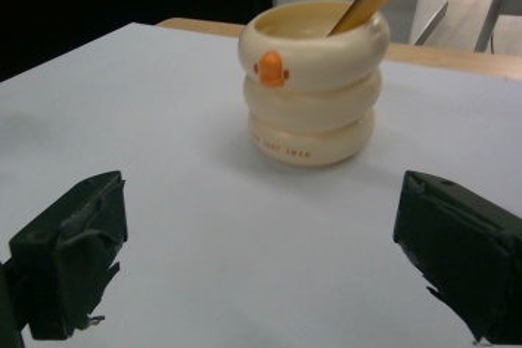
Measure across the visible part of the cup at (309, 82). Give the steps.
Real span ≈ 9.6 cm
Edges: (243, 85), (380, 80)
Span in pixels = sqrt((380 - 243)^2 + (85 - 80)^2) = 137 px
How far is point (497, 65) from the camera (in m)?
0.353
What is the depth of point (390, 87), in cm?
31.6
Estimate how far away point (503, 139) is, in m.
0.241
